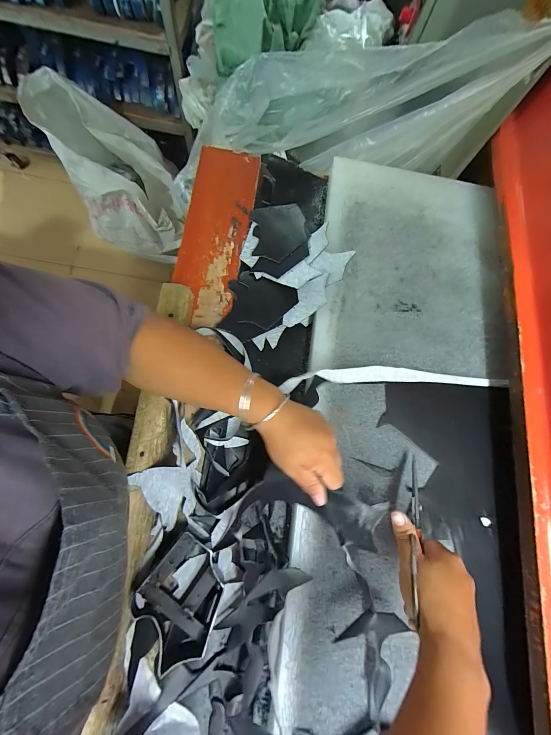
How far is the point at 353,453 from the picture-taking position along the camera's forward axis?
1.410ft

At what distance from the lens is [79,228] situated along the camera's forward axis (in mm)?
1606

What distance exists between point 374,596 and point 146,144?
1.640m

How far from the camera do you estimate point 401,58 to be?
20.31 inches

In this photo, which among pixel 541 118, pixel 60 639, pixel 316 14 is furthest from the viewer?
pixel 316 14

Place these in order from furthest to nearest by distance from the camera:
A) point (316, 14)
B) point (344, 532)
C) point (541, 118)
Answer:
point (316, 14) > point (541, 118) > point (344, 532)

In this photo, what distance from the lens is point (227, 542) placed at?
15.37 inches

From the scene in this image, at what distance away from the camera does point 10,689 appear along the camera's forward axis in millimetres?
146

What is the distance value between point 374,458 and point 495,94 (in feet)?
1.931

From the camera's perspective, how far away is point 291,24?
0.869 metres

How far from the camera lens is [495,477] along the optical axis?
0.442m

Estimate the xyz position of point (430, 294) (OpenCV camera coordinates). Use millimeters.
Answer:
(266, -124, 499)

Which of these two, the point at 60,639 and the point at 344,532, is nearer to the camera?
the point at 60,639

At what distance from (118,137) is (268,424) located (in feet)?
4.431

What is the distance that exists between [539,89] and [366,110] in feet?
0.870

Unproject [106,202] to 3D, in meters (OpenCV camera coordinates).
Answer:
(-0.619, -0.605, 1.066)

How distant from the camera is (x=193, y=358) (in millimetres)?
332

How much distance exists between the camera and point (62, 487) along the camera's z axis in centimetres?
18.2

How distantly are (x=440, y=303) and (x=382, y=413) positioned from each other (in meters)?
0.219

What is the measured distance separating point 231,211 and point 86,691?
1.918 ft

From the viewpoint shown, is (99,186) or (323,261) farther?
(99,186)

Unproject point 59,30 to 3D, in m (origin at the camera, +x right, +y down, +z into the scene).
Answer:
(-0.625, -0.975, 0.842)

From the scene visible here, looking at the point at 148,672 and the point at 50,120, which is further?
the point at 50,120
